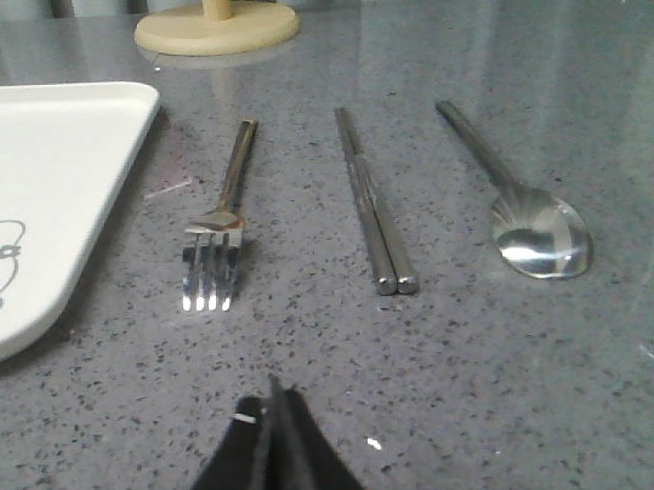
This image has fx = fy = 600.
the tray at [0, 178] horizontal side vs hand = left
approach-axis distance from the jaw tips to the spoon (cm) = 13.3
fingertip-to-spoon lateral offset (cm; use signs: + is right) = 10.7
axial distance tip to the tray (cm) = 21.9
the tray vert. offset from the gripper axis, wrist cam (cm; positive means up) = 0.7
